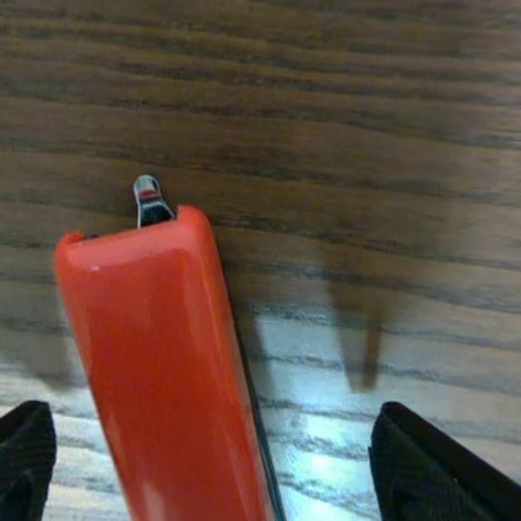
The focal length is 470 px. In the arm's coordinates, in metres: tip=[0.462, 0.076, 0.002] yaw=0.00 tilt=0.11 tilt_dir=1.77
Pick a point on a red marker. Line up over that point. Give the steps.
Red marker: pixel (162, 361)
Where the gripper would land: (203, 427)
Gap right in the picture ≈ -0.006 m
Gap up in the picture ≈ 0.025 m
Picture right, in the arm's axes = (cos(yaw), sin(yaw)) = (cos(0.00), sin(0.00)) = (1.000, 0.000)
Picture up, in the arm's axes = (-sin(yaw), cos(yaw)) = (0.000, 1.000)
Move = gap right × picture right + gap up × picture up = -0.006 × (1.000, 0.000) + 0.025 × (0.000, 1.000) = (-0.006, 0.025) m
Target = tip + move = (0.462, 0.076) + (-0.006, 0.025) = (0.456, 0.101) m
Length of the move = √((-0.006)² + 0.025²) = 0.026 m
Lined up before moving (within 0.02 m)? 0.026 ≥ 0.02, so no
